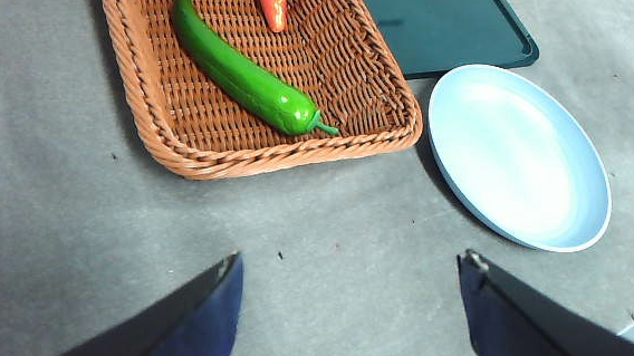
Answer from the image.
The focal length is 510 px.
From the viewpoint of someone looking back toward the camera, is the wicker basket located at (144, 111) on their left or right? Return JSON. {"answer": "right"}
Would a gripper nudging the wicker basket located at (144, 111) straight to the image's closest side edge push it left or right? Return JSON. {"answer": "left"}
